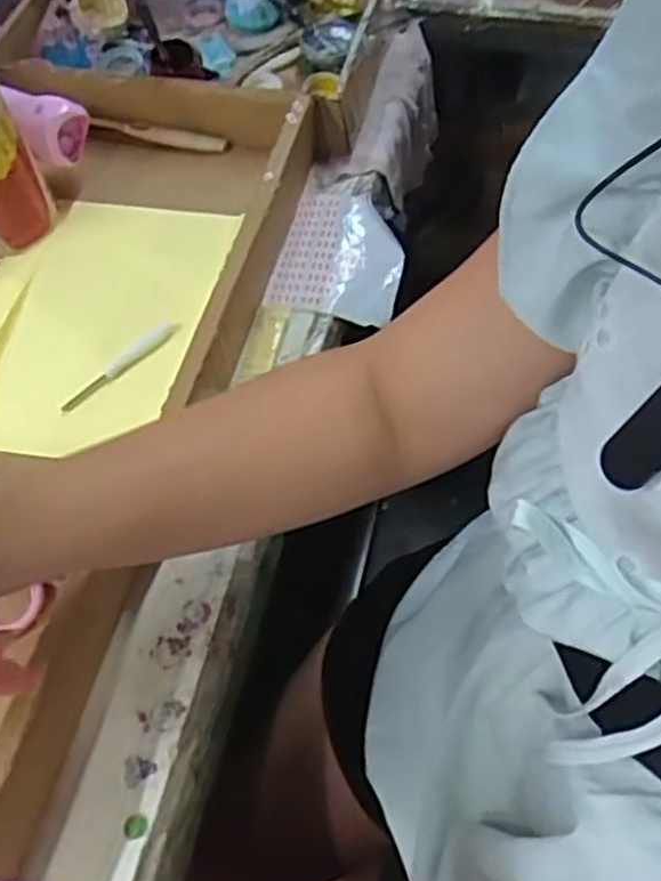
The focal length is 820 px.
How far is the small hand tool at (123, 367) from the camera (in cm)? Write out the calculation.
Opposite edges: (60, 407), (176, 324)
True span across the line of sight ~ 9.0 cm
Span in pixels = sqrt((176 - 60)**2 + (407 - 324)**2) = 143 px
Depth = focal length * true span / span in pixels = 820 * 9.0 / 143 = 51.6 cm
